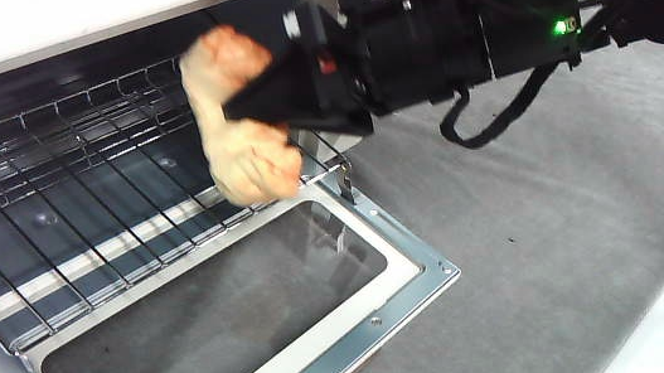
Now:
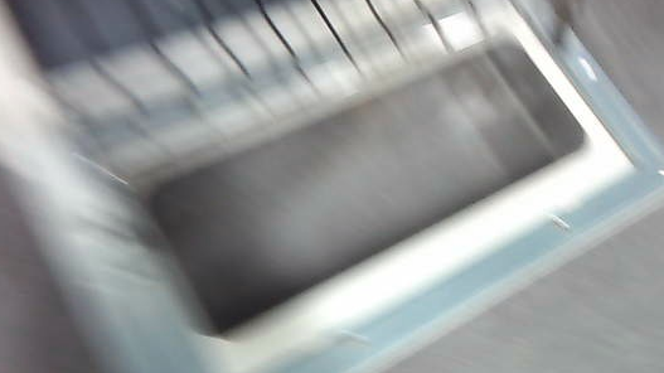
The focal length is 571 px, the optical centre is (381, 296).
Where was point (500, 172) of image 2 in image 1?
[334, 295]
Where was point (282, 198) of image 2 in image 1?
[167, 352]
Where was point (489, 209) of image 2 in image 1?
[324, 322]
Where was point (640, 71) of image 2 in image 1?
[424, 204]
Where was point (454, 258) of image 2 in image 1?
[304, 362]
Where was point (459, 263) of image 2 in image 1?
[308, 365]
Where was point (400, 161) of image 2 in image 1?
[256, 305]
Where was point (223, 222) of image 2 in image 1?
out of view
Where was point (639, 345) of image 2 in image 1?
out of view
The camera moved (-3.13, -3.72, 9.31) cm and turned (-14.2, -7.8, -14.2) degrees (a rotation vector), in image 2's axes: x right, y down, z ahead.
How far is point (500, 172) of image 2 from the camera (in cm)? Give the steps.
In image 1: (334, 295)
Lens distortion: small
With the camera's turn undone = (334, 295) rotated by (14.2, 7.8, 14.2) degrees = (431, 150)
Disparity in x = 431 - 500 = -69 px
Pixels from centre = 431 - 381 = 50 px
Depth = (focal length × move right - pixels from centre × move ahead) / disparity = (571 × (-3.13) - 50 × 9.31) / (-69) = (-1787.23 - 465.5) / (-69) = -2252.73 / (-69) = 32.6 cm
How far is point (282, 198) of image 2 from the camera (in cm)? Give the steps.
In image 1: (167, 352)
Lens distortion: small
With the camera's turn undone = (167, 352) rotated by (14.2, 7.8, 14.2) degrees = (259, 168)
Disparity in y = 168 - 198 = -30 px
Pixels from centre = 168 - 296 = -128 px
Depth = (focal length × move down - pixels from centre × move ahead) / disparity = (571 × (-3.72) - (-128) × 9.31) / (-30) = (-2124.12 - (-1191.68)) / (-30) = -932.44 / (-30) = 31.1 cm
